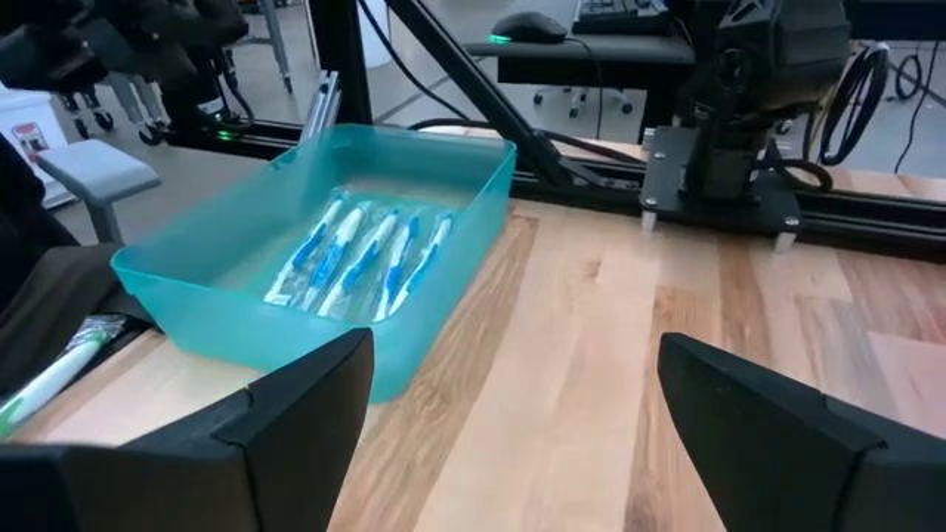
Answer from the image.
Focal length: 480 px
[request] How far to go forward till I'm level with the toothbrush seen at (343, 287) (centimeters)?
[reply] That'd be 22.0 centimeters.
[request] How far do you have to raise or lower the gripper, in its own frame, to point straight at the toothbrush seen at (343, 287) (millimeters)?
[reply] It's 78 millimeters down in the gripper's frame.
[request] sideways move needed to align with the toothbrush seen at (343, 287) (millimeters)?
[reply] I'd say 103 millimeters to the left.
